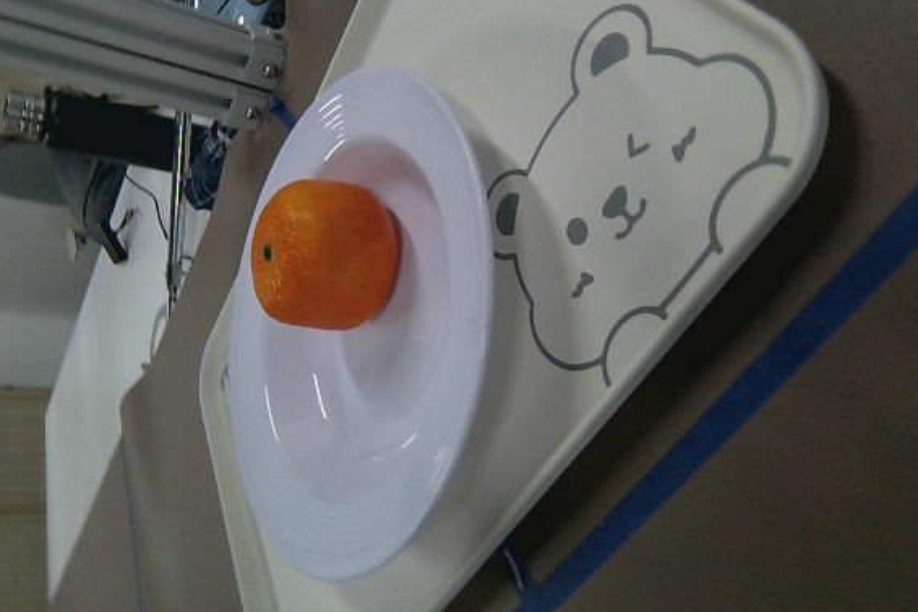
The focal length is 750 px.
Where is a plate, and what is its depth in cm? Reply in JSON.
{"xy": [351, 421], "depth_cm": 33.8}
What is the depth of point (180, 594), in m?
0.559
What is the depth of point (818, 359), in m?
0.184
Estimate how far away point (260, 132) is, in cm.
51.1
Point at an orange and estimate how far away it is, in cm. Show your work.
Pixel: (325, 239)
Edge pixels: (250, 254), (398, 254)
Apparent size = 398 − 250 = 148 px
True size ≈ 6.4 cm
Distance from the camera = focal length × true size ÷ apparent size = 750 × 6.4 ÷ 148 = 32.4 cm
